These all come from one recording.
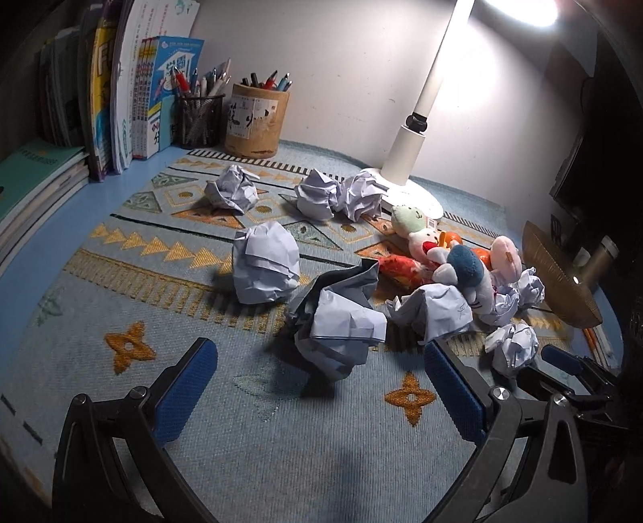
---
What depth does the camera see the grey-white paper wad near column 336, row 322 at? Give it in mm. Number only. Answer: 130
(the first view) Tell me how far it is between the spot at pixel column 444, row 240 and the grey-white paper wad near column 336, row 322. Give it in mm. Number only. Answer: 189
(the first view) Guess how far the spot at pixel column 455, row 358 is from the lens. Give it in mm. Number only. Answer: 85
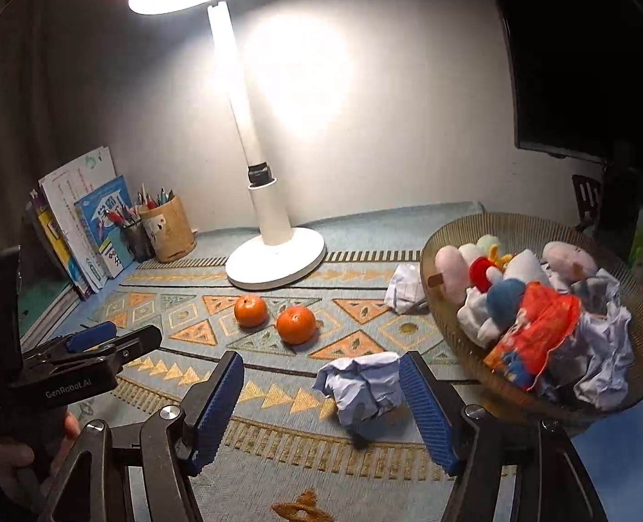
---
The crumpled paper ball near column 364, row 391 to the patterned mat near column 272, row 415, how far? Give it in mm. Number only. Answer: 93
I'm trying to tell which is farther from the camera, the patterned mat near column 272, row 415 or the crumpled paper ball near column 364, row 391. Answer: patterned mat
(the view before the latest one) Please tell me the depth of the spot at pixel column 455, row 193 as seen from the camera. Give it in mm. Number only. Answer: 476
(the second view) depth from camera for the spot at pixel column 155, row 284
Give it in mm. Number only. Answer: 459
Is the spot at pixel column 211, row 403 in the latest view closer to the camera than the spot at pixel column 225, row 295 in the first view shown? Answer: Yes
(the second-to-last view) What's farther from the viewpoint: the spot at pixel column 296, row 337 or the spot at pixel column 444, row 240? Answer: spot at pixel column 444, row 240
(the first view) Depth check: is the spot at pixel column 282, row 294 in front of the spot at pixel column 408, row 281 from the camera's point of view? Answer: Yes
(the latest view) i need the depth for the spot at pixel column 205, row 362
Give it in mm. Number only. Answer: 278
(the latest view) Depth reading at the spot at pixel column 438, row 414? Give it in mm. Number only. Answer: 70
